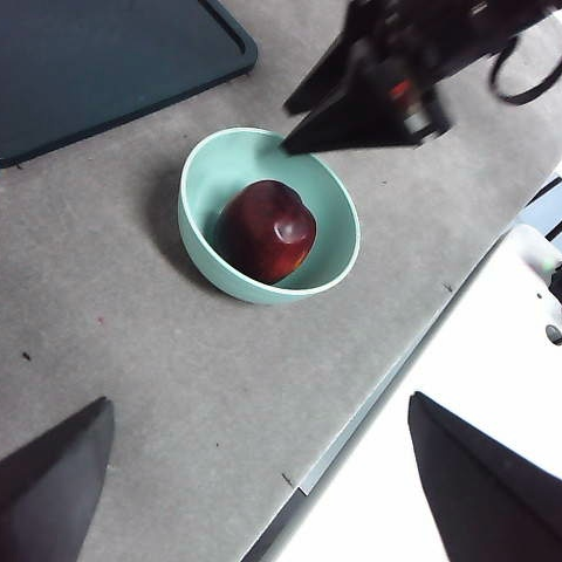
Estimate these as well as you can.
How far must I translate sideways so my jaws align with the bowl near <239, 157>? Answer in a sentence.

That's 0.7in to the left.

How far does the red apple near <266, 231> sit from the gripper fingertips? Answer in a sentence.

I estimate 8.1in.

Along the line the hand is pointing, how far ahead of the fingertips does the bowl near <239, 157> lie? Answer in a sentence.

That'd be 10.4in.

